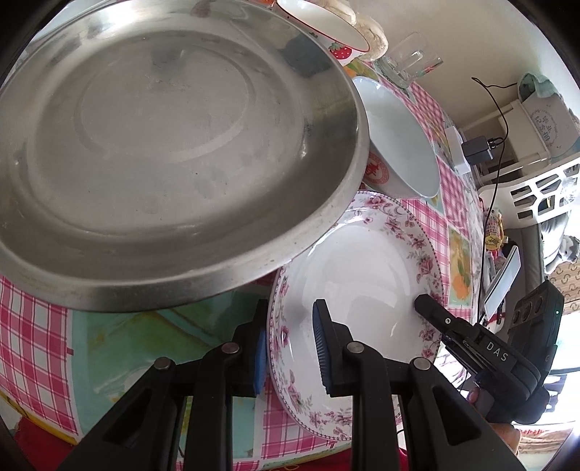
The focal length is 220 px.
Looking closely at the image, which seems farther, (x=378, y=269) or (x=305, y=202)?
(x=378, y=269)

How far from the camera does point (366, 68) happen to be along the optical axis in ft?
0.83

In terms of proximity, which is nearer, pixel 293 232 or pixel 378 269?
pixel 293 232

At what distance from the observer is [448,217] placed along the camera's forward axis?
26.8 cm

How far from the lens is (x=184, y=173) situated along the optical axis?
0.09 metres

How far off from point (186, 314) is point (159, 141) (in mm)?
91

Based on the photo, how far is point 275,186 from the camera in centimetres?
10.9

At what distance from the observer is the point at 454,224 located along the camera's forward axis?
278 mm

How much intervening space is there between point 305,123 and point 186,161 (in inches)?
3.12

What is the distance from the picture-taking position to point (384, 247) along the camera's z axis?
173 mm

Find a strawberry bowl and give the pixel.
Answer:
(326,28)

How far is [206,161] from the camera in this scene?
0.10 m

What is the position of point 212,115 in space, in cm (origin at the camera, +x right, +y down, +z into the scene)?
(-4.2, -7.4, 10.2)

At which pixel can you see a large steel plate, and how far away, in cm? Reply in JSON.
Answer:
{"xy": [163, 144], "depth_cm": 8.9}

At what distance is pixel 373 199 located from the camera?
5.79 inches

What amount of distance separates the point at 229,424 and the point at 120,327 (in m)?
0.08

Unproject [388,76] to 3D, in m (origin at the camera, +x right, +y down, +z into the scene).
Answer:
(0.189, -0.327, 0.297)

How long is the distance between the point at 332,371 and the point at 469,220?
0.43 m

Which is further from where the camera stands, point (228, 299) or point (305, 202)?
point (228, 299)
